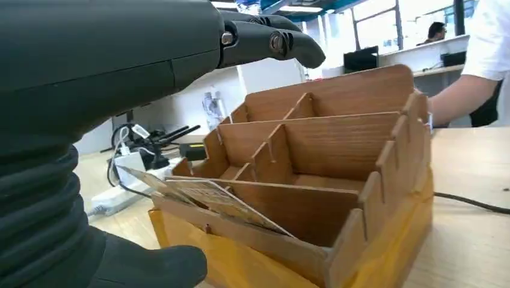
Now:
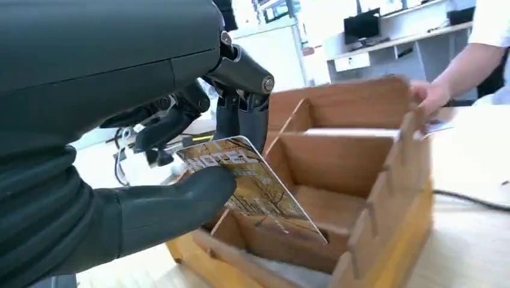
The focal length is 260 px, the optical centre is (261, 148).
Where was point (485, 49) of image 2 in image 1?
[478, 81]
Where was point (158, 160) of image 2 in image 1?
[154, 163]
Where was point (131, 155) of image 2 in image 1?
[127, 153]
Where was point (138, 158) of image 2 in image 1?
[135, 154]
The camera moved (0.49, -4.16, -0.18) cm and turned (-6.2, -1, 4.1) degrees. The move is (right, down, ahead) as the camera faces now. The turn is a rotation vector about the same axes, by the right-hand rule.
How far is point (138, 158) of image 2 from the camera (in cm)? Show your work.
Match in image 1: (135, 154)
Lens distortion: small
With the camera's turn undone = (135, 154) rotated by (6.2, 1, -4.1) degrees = (140, 135)
Parallax in y = 135 - 158 = -23 px
Pixels from centre = 135 - 148 = -13 px
Depth = (focal length * move down - pixels from centre * move ahead) / parallax = (260 * (-4.16) - (-13) * (-0.18)) / (-23) = (-1081.6 - 2.34) / (-23) = -1083.94 / (-23) = 47.1 cm
